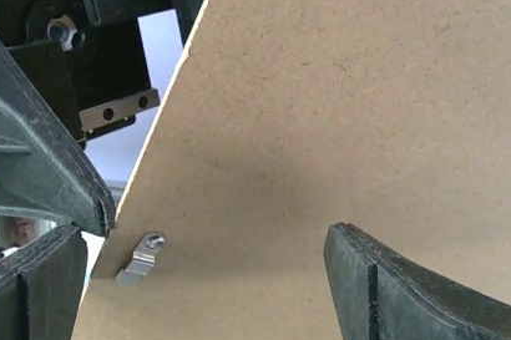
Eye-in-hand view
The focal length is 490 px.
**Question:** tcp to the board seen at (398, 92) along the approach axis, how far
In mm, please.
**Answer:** approximately 29 millimetres

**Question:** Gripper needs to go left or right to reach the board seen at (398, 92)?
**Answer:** right

